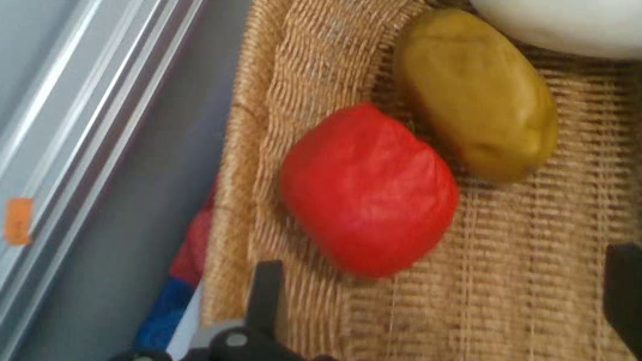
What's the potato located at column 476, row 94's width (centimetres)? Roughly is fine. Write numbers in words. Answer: five centimetres
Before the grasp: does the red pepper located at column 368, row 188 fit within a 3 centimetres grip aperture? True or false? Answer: false
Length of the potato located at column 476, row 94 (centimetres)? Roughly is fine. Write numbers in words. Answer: nine centimetres
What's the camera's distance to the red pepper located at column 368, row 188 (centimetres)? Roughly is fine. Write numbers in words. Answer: thirty centimetres
